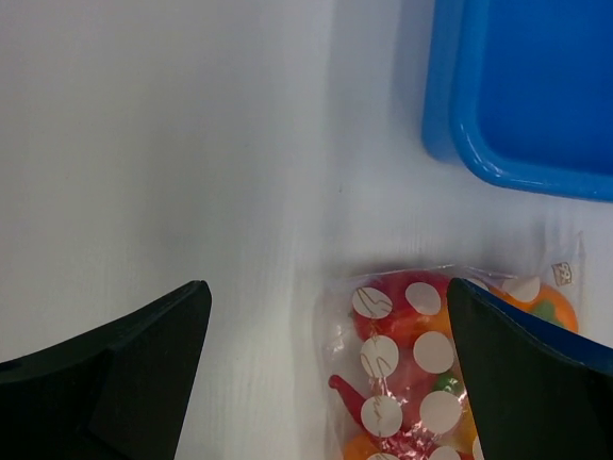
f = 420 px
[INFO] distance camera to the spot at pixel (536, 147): 381 mm.
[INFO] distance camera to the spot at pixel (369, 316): 295 mm.
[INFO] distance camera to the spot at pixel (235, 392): 345 mm.
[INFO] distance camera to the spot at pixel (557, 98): 383 mm.
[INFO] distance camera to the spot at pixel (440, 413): 283 mm.
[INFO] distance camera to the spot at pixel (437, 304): 310 mm.
